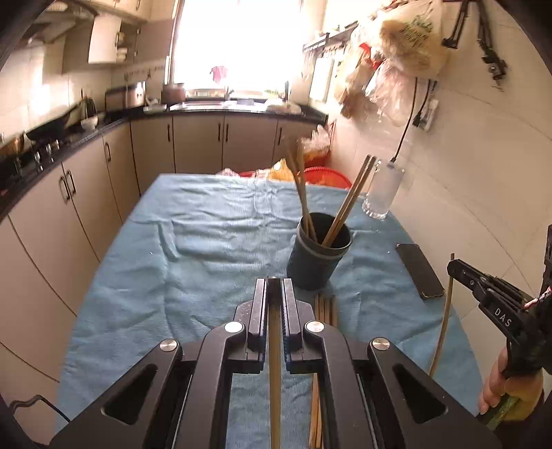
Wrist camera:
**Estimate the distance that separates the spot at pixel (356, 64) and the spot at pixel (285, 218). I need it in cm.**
89.4 cm

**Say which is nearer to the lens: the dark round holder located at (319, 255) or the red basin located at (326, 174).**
the dark round holder

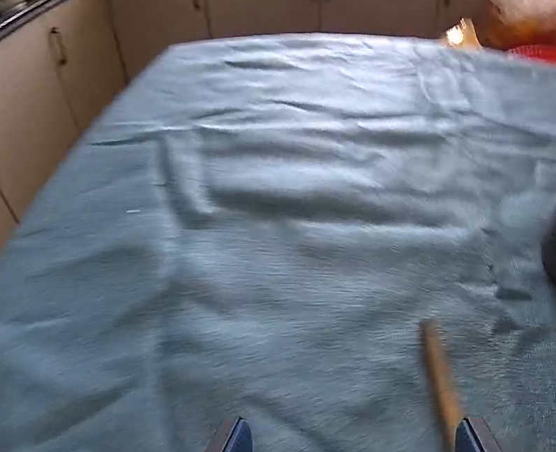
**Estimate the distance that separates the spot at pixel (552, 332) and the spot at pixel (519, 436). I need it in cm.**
6.0 cm

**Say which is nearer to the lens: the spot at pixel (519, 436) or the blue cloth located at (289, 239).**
the spot at pixel (519, 436)

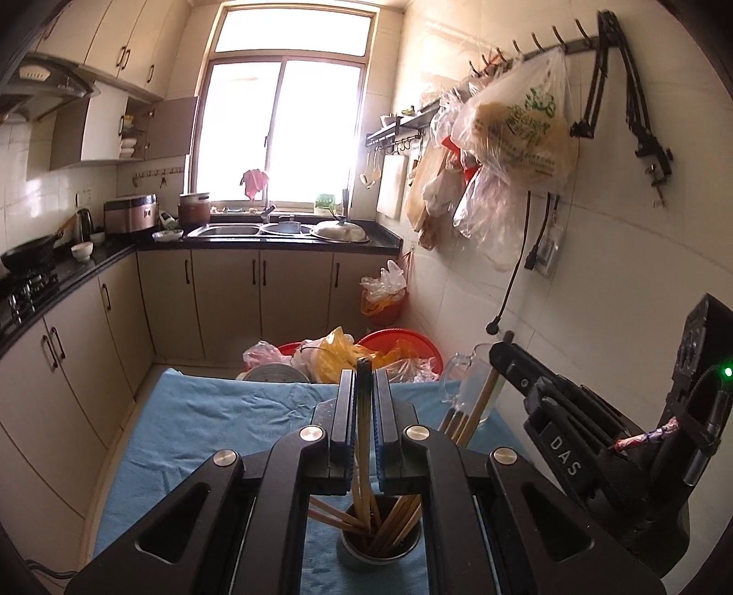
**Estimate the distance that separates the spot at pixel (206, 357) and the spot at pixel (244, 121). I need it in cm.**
159.4 cm

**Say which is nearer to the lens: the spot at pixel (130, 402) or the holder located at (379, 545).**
the holder located at (379, 545)

